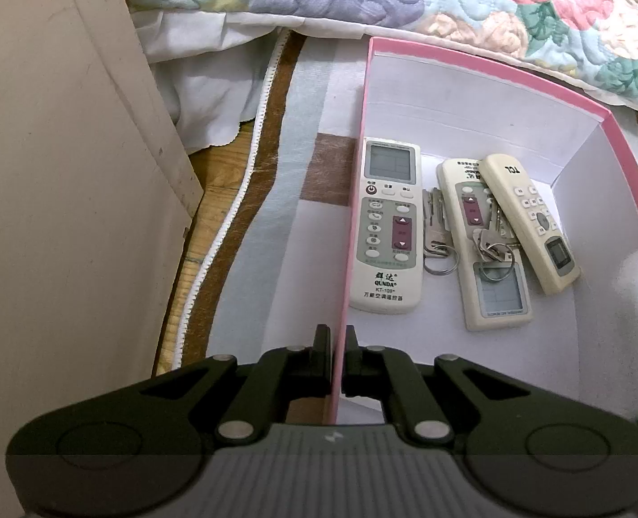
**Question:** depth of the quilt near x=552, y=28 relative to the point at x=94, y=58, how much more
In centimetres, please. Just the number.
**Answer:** 8.0

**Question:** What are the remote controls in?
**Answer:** An open box with pink edges

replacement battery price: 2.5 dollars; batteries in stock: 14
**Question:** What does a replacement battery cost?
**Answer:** A replacement battery costs 2.5 dollars.

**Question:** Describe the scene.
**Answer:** A white-lined box with pink edges holds three remote controls and some metal keys. It sits on a striped fabric in brown, grey and white, with a colourful floral cloth behind it. A black gripper is at the bottom and a pale panel is on the left, with a bit of wooden floor showing.

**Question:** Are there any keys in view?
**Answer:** Yes, there are metal keys on rings in view.

